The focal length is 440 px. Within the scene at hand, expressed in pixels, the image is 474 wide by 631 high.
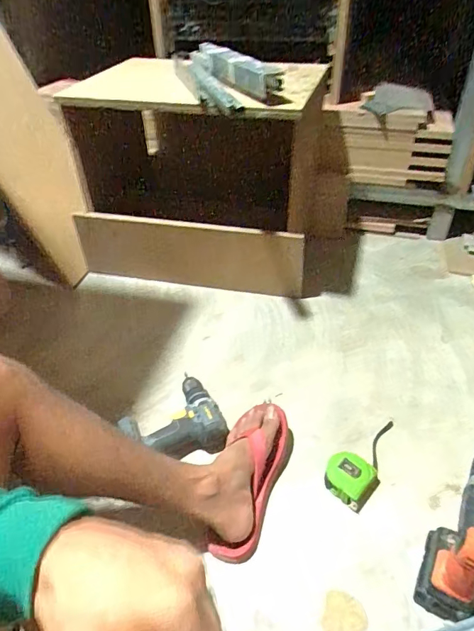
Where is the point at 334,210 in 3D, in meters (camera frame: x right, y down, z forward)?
(0.288, -0.309, 1.307)

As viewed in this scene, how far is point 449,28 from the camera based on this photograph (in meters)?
1.139

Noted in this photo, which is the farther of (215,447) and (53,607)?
(215,447)

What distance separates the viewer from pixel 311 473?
2.577 ft

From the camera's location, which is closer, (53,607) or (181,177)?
(53,607)

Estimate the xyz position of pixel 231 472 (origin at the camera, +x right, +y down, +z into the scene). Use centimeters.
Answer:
(-0.8, 23.8, 67.0)

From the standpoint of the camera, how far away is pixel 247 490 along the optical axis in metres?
0.684

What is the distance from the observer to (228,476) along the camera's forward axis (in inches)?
26.17

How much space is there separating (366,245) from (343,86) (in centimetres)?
44.8

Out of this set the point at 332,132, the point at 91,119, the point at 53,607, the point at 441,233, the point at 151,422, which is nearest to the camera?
the point at 53,607

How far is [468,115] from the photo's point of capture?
1.082m

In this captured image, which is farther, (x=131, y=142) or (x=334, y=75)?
(x=334, y=75)

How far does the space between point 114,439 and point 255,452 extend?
24.6cm

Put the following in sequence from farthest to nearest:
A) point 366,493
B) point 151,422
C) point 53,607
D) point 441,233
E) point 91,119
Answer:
point 441,233 > point 91,119 > point 151,422 > point 366,493 > point 53,607

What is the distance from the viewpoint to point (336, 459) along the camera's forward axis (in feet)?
2.439

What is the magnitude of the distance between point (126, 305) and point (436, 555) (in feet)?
2.823

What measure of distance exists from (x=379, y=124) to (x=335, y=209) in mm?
252

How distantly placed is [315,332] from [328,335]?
0.106ft

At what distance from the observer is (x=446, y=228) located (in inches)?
50.69

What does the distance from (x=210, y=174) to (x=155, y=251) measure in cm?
27.3

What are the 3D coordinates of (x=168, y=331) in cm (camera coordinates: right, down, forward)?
(-16.5, 3.8, 106.4)

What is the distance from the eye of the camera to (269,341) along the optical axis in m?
1.029

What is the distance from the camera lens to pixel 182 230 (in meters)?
1.109
